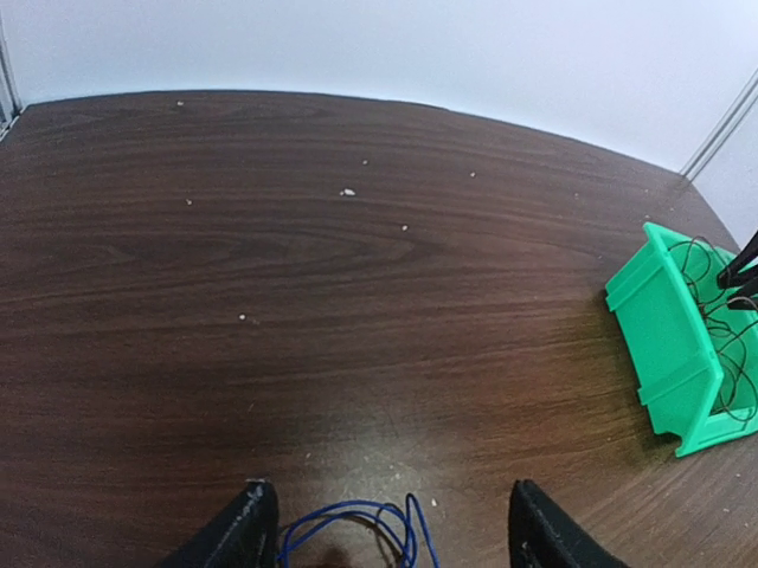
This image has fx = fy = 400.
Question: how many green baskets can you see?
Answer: there's one green basket.

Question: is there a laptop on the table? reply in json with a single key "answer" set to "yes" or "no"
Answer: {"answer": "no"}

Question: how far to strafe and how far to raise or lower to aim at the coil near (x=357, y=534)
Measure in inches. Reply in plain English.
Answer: Getting the TCP in line with the coil near (x=357, y=534) takes 1 inch left and 4 inches down.

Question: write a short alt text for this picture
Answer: a robot gripper over a dark wooden table with a blue cord between its fingers and a green basket of thin wires off to the right.

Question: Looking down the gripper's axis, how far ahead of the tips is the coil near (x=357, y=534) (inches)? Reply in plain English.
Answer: For the fingertips to be even with the coil near (x=357, y=534), the arm must advance 2 inches.

